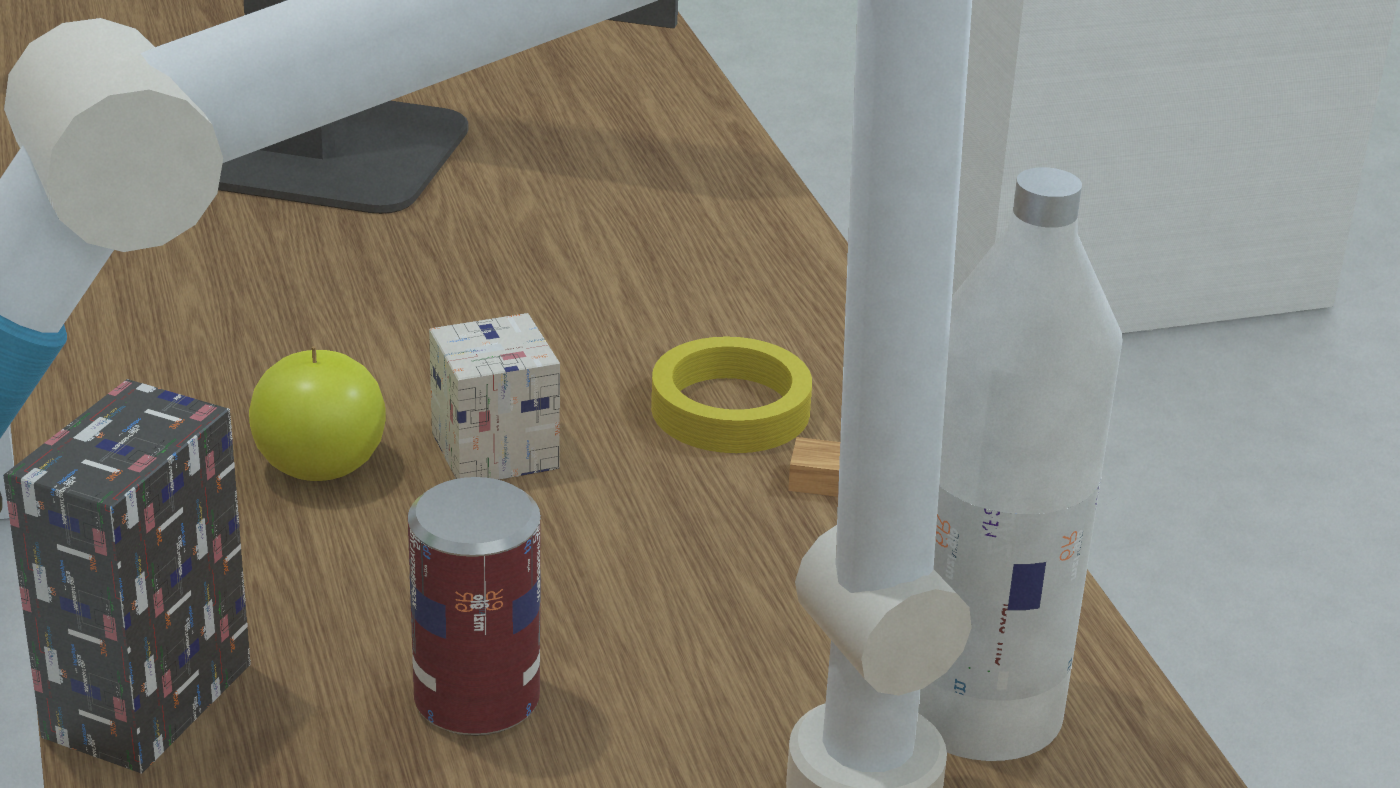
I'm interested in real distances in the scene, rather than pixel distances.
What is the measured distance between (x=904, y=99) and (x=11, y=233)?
0.356 meters

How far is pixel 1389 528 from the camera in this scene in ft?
9.029

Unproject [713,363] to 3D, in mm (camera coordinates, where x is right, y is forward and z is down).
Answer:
(9, 1502, -20)

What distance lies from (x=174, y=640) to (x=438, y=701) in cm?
13.6

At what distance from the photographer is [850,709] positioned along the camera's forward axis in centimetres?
111.9

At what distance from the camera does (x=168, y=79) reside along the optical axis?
0.791 m

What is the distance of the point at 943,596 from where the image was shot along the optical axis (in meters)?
1.077

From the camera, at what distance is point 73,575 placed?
111.3cm

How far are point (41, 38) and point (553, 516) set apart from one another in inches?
23.97

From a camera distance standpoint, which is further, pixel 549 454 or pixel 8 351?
pixel 549 454

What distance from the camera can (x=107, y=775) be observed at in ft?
3.818

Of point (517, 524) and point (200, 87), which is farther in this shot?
point (517, 524)

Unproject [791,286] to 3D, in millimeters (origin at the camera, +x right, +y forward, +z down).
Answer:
(64, 1617, -75)

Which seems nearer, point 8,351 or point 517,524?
point 8,351

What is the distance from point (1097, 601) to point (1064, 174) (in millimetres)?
330

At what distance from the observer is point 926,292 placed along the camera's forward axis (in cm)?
99.2

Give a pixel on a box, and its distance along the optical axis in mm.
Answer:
(495, 398), 1368 mm

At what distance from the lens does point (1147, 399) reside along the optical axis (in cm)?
297.9
